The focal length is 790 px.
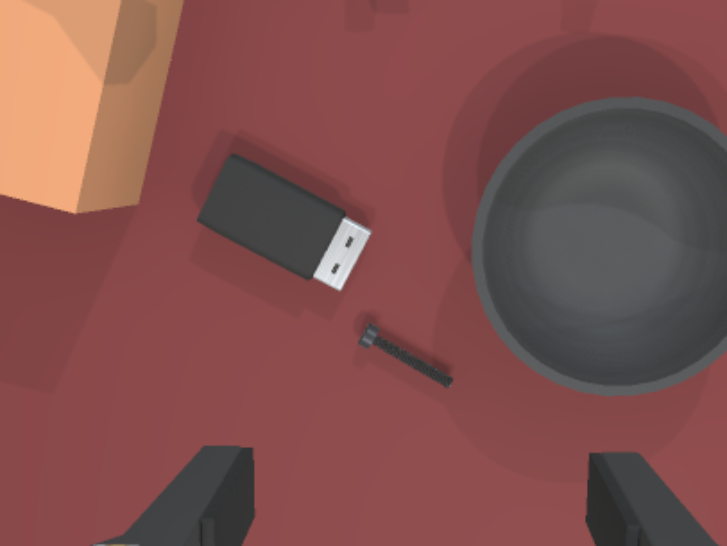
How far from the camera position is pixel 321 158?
0.242 meters

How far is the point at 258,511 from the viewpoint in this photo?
25.9 centimetres

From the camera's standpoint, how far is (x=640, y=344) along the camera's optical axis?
232mm

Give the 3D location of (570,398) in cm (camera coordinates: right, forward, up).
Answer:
(6.6, 24.8, -4.0)

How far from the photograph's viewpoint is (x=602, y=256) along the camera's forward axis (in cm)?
23.7

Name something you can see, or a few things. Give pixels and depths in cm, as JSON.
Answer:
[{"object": "block", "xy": [56, 11], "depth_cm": 19.6}, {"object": "bolt", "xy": [401, 355], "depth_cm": 24.4}, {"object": "plug", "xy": [283, 222], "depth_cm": 23.3}, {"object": "bowl", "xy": [622, 246], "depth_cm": 23.6}]

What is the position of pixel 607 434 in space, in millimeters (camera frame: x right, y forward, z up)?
(78, 249, -52)

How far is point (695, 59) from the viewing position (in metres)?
0.231

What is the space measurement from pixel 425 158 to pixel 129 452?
0.132 meters

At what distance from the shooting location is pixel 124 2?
197 mm

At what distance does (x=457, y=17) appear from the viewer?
23.4 cm

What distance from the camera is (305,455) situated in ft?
0.839
